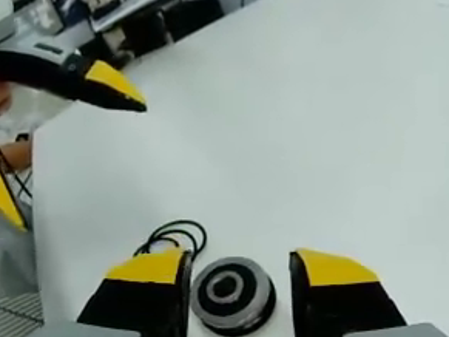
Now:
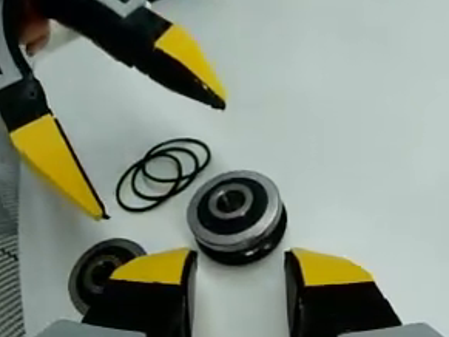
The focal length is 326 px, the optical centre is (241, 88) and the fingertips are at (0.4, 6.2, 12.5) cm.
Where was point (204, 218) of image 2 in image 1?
[204, 302]
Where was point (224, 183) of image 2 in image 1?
[219, 269]
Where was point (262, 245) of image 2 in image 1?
[256, 319]
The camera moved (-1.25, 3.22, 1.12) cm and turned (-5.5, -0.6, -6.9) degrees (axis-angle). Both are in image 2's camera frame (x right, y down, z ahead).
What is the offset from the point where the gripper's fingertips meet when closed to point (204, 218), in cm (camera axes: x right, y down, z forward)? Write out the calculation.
Same point in image 1: (204, 302)
Lens distortion: too large to triangulate
Depth ≈ 13.1 cm
Right of the camera ≈ -1.6 cm
Down from the camera ≈ 5.6 cm
Offset = (right, down, depth) - fingertips = (-1.6, 5.6, 13.1) - (0.4, 6.2, 12.5) = (-2.0, -0.6, 0.6) cm
Between the fingers? maybe
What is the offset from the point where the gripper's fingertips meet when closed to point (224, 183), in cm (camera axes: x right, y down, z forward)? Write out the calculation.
Same point in image 1: (219, 269)
Lens distortion: too large to triangulate
Depth ≈ 14.5 cm
Right of the camera = (x - centre x) * depth / focal length = (224 - 241) * 14.5 / 326 = -0.8 cm
Down from the camera = (y - centre y) * depth / focal length = (183 - 88) * 14.5 / 326 = 4.2 cm
Offset = (right, down, depth) - fingertips = (-0.8, 4.2, 14.5) - (0.4, 6.2, 12.5) = (-1.2, -2.0, 2.0) cm
Between the fingers? no
